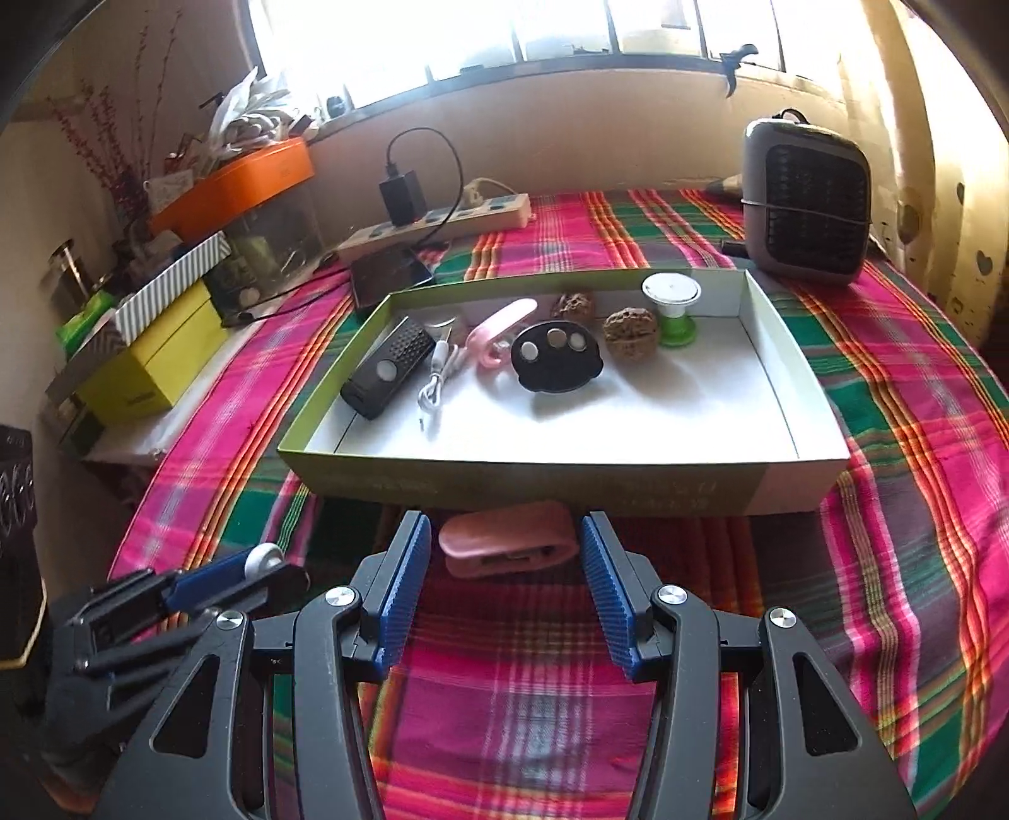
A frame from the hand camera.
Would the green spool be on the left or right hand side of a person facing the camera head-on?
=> Left
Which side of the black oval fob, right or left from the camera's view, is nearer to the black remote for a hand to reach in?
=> Left
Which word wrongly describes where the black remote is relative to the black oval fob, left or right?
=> Right
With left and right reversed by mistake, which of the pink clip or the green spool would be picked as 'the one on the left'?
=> The green spool
